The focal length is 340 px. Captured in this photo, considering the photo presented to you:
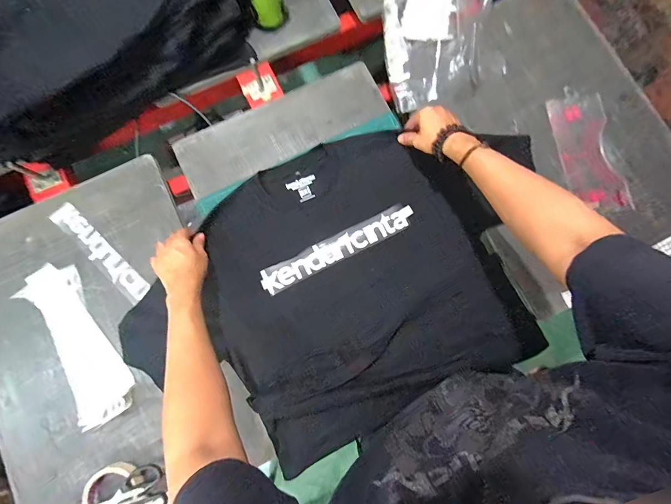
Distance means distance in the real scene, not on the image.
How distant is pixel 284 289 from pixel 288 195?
0.188m

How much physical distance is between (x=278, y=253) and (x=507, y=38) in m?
0.681

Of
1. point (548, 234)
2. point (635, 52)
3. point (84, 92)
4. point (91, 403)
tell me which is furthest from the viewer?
point (635, 52)

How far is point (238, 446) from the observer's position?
15.63 inches

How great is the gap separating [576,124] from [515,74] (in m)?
0.166

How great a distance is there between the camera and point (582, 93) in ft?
2.396

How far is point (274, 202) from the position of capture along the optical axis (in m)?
0.679

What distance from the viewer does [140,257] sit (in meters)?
0.680

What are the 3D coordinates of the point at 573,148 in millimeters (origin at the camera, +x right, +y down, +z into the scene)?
(491, -213, 697)

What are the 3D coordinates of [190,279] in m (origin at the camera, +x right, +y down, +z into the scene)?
(-0.230, 0.044, 0.537)

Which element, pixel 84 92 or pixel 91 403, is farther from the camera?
pixel 84 92

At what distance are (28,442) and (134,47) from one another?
0.777 meters

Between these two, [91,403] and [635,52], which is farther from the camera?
[635,52]

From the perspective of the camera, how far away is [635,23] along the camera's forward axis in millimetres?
1094

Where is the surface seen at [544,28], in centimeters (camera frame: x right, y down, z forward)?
(45.2, -48.4, 73.2)

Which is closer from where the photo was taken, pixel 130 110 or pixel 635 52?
pixel 130 110

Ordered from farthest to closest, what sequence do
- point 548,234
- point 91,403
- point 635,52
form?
point 635,52 > point 91,403 > point 548,234

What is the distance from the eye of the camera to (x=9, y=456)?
2.023 ft

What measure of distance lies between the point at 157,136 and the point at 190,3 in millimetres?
292

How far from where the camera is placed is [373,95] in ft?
2.404

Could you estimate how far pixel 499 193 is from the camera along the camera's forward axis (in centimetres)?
49.7

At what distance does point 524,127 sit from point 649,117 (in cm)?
26.1

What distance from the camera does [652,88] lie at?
1.154 meters
